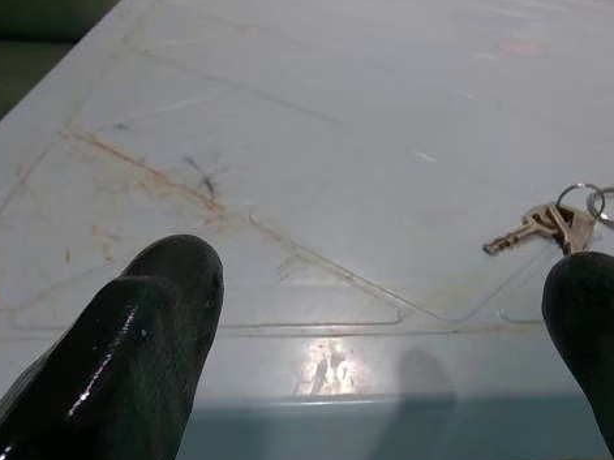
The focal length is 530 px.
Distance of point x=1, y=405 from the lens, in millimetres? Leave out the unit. 65
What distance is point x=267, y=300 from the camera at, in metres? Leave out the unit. 0.192
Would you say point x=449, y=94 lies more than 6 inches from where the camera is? Yes
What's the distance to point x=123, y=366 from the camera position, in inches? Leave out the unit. 2.6
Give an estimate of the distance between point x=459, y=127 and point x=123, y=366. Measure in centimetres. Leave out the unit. 30.4
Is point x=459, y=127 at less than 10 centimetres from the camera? No
